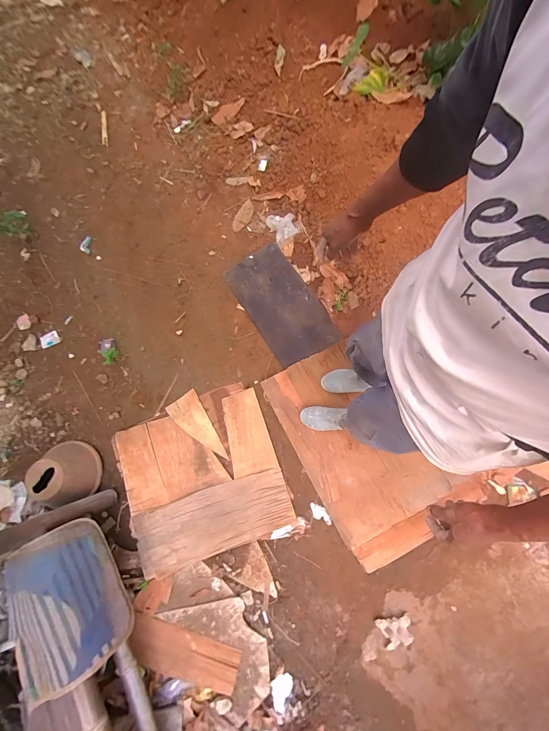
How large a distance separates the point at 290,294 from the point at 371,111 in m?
0.825

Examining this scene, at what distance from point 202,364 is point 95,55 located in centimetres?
187.9

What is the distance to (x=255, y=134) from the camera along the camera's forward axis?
1519 millimetres

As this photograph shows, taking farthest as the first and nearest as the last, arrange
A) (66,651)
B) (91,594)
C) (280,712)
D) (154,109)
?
1. (154,109)
2. (280,712)
3. (91,594)
4. (66,651)

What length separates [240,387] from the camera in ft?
4.434

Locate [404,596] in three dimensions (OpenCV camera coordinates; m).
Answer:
(0.485, 0.862, 1.163)

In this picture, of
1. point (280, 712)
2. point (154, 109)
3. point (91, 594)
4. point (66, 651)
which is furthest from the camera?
point (154, 109)

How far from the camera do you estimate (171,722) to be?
105.8 centimetres

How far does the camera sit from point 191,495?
4.137ft

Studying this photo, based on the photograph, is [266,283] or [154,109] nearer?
[266,283]

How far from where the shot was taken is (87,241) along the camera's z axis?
4.949 feet

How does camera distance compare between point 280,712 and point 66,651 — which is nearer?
point 66,651

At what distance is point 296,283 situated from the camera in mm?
1419

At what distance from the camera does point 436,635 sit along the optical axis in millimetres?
1140

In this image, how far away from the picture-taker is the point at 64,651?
84.3 cm

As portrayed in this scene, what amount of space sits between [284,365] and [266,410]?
21.1 centimetres

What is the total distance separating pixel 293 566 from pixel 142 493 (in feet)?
2.159

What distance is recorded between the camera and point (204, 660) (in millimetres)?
1121

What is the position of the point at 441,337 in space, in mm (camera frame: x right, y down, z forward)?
(187, -31, 350)

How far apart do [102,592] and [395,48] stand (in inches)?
95.82

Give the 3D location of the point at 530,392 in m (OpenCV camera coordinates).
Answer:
(0.242, 0.026, 0.295)

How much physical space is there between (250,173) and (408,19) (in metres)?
0.944

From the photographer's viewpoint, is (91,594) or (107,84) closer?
(91,594)
